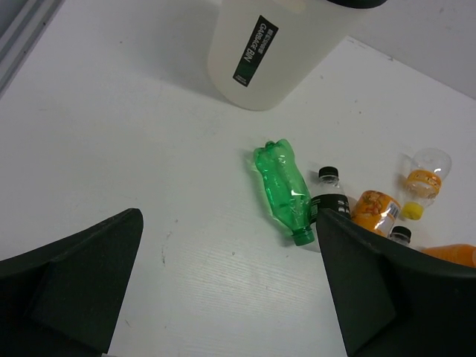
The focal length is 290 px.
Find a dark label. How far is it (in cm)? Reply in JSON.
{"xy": [265, 31], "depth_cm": 33.9}
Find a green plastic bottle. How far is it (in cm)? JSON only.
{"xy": [286, 190], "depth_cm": 42.7}
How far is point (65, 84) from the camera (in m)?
0.409
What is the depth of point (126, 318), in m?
0.342
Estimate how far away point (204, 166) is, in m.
0.439
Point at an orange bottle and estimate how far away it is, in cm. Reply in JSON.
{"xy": [462, 254], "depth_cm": 45.8}
